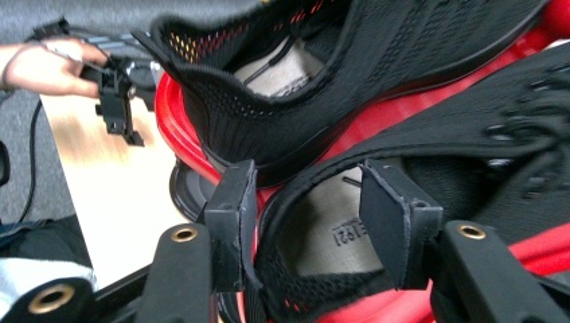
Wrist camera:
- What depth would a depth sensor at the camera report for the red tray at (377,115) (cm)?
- About 21.7 cm
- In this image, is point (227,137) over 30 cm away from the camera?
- No
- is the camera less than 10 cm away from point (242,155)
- No
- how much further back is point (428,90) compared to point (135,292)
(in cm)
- About 14.9 cm
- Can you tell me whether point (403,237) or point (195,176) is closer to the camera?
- Point (403,237)
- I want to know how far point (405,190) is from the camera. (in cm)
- About 8.0 cm
